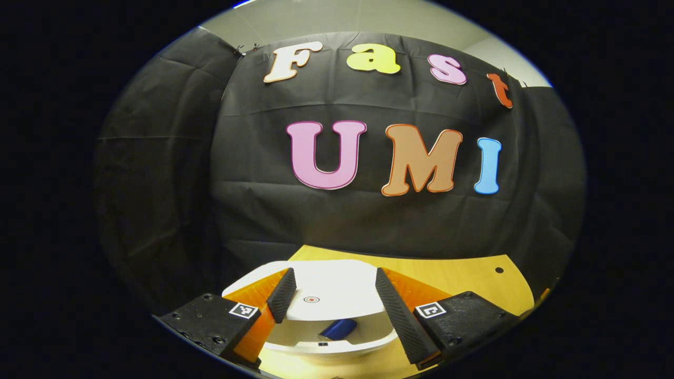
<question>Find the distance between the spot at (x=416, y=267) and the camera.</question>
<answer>around 21.9 in</answer>
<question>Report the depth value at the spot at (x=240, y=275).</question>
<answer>around 33.4 in</answer>
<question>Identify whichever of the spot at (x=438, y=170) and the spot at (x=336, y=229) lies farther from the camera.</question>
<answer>the spot at (x=336, y=229)</answer>
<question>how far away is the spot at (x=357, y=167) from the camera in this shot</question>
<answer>around 23.4 in</answer>
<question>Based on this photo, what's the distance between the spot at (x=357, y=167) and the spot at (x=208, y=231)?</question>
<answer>around 31.3 in</answer>
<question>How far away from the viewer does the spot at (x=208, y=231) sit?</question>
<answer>around 25.1 in</answer>
